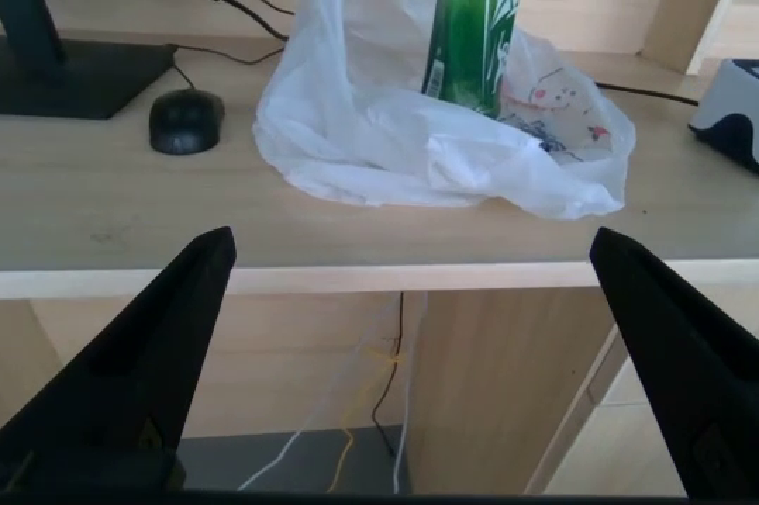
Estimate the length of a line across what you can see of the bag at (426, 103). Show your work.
Actual size ≈ 26.5 cm
Endpoints: (263, 92), (625, 118)
Apparent size = √((625 - 263)² + (118 - 92)²) = 363 px
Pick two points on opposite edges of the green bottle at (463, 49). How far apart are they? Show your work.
Actual size ≈ 5.8 cm
Endpoints: (431, 44), (506, 58)
Apparent size = √((506 - 431)² + (58 - 44)²) = 76 px
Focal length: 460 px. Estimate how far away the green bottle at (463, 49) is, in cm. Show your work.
Depth = focal length × actual size / apparent size = 460 × 5.8 / 76 = 35.1 cm
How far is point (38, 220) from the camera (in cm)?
26.8
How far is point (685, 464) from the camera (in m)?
0.089
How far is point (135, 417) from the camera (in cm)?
7.5
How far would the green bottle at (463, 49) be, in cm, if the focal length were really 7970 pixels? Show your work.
Depth = focal length × actual size / apparent size = 7970 × 5.8 / 76 = 608.2 cm
